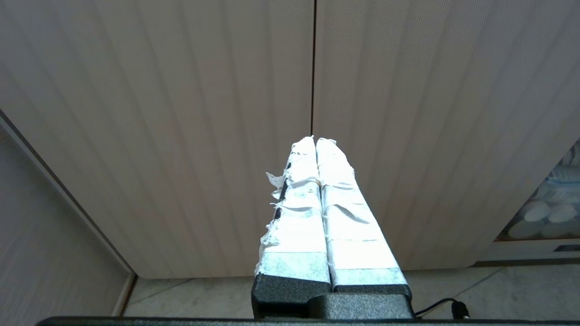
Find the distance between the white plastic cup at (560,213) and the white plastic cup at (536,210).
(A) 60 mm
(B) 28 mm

A

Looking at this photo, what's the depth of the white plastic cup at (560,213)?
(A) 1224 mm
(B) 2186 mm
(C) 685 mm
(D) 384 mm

C

